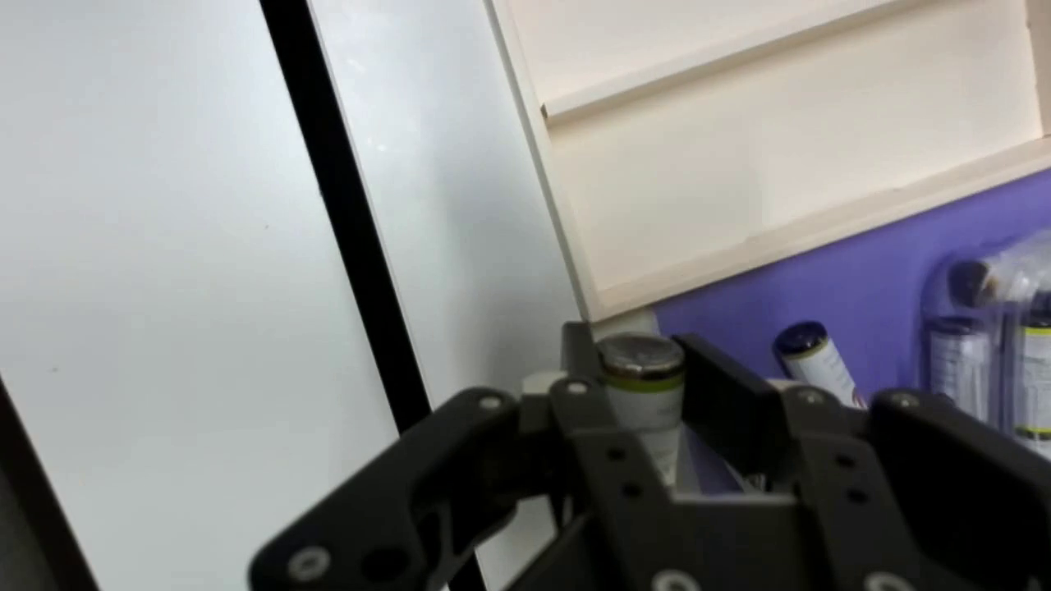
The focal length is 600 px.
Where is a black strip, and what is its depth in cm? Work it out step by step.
Pixel: (333, 165)
Edges: (329, 217), (368, 204)
Span in pixels = √((368 - 329)² + (217 - 204)²) = 41 px
Real span ≈ 1.8 cm
Depth = focal length × real span / span in pixels = 600 × 1.8 / 41 = 26.3 cm
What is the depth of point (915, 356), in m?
0.31
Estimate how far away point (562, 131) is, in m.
0.27
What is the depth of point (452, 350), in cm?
28.4
